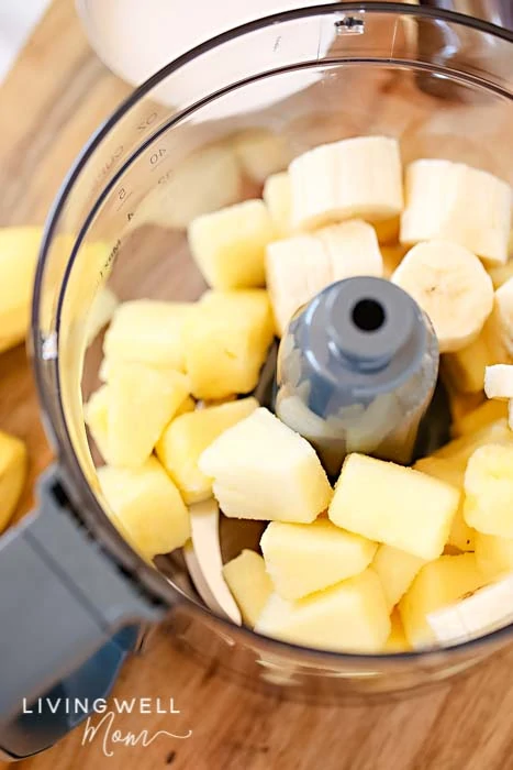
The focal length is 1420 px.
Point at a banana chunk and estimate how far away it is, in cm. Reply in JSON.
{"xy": [319, 264], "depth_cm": 40.6}
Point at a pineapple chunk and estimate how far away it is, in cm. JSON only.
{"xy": [332, 617], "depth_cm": 36.1}
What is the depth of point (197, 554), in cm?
40.0
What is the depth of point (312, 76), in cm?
43.6
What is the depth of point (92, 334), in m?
0.411
